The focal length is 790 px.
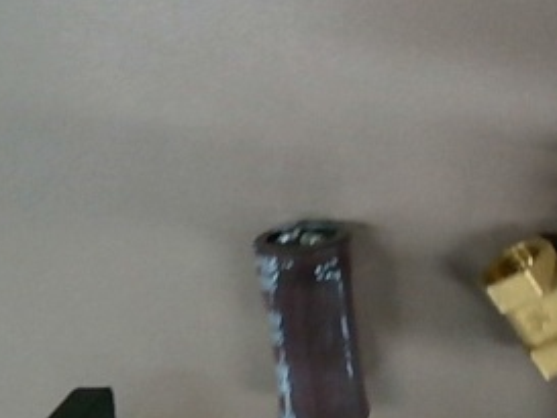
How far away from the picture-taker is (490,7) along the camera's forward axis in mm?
223

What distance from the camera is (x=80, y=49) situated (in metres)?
0.254

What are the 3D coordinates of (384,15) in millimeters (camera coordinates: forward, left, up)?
(231, -32, 58)

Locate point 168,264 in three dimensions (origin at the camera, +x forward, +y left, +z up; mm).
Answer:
(270, 35, -17)

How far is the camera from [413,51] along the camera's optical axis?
23.2 centimetres

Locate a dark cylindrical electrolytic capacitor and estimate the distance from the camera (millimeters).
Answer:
(315,331), 234 millimeters

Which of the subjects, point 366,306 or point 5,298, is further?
point 5,298

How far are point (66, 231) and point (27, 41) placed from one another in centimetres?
6.2

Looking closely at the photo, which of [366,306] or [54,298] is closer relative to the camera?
[366,306]

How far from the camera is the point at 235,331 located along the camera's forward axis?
0.272m

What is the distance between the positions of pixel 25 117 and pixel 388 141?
116 millimetres

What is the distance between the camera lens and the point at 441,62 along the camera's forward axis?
0.231m

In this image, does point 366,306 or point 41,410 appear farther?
point 41,410

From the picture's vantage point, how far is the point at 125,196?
26.6 centimetres

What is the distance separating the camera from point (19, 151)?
0.269m

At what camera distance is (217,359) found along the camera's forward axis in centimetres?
27.6

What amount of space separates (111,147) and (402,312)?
107 millimetres

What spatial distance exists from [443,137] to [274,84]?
0.055 meters
